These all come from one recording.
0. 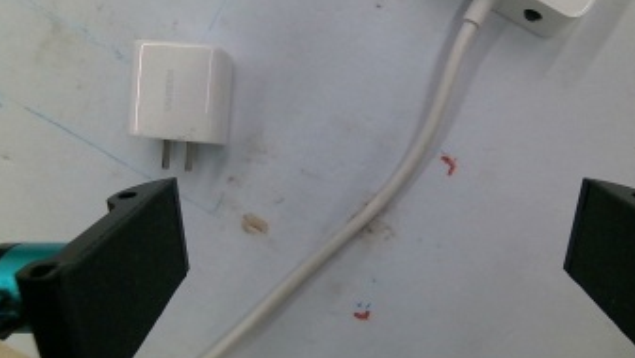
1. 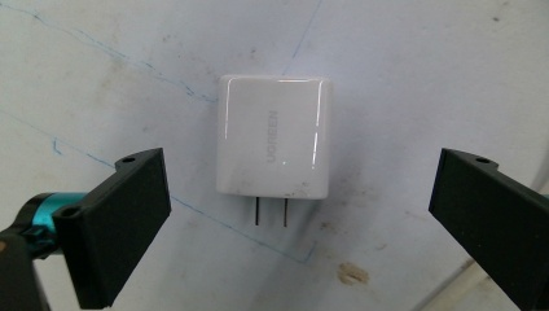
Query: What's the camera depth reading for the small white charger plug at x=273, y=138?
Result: I'd estimate 11.3 cm.
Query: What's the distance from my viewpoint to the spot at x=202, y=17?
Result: 13.8 cm or so.
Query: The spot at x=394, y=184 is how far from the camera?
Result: Roughly 13.7 cm from the viewpoint.
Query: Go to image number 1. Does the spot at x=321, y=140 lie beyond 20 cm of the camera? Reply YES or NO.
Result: NO
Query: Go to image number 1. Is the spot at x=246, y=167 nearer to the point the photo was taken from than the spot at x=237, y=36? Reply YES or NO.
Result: YES
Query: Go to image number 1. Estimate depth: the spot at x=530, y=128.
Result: The depth is 13.1 cm.
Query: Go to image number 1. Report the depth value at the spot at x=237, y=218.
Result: Close to 14.4 cm.
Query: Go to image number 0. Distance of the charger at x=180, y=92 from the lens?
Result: 21.0 cm from the camera.
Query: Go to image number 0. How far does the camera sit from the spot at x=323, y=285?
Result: It's roughly 23.3 cm from the lens.
